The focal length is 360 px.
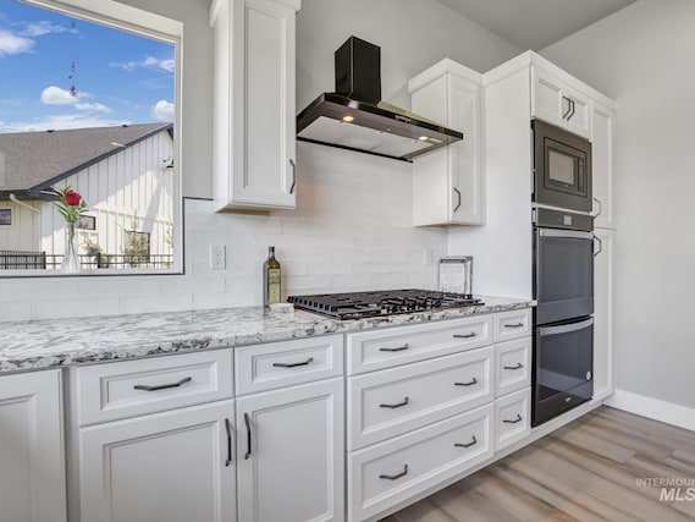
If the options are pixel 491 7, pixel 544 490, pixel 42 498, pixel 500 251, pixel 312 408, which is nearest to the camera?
pixel 42 498

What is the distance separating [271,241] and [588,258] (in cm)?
216

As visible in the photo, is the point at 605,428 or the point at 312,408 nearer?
the point at 312,408

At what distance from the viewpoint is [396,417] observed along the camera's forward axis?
1553 mm

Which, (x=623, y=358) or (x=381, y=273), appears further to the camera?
(x=623, y=358)

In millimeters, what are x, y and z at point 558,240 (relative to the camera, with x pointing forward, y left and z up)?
(2296, -1311, 129)

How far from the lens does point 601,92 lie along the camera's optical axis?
9.73 feet

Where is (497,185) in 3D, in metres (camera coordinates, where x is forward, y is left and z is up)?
(2.37, -0.97, 0.49)

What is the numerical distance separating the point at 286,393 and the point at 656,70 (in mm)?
3355

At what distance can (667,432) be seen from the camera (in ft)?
8.10

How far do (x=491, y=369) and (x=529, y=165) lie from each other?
3.99 feet

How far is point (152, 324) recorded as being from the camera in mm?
1319

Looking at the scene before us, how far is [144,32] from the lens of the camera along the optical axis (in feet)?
5.55

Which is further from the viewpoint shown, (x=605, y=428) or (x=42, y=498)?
(x=605, y=428)

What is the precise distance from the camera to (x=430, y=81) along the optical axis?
2364 mm

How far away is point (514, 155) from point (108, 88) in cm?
224

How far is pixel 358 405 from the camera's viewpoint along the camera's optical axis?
1.43 m

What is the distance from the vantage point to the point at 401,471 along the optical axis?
1.58 meters

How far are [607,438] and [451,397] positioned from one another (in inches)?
55.9

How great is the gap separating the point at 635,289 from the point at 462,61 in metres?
2.16

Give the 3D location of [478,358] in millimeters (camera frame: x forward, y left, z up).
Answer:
(1856, -660, -497)

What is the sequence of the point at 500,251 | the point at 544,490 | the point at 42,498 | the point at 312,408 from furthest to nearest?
the point at 500,251, the point at 544,490, the point at 312,408, the point at 42,498

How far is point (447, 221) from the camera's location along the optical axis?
91.1 inches
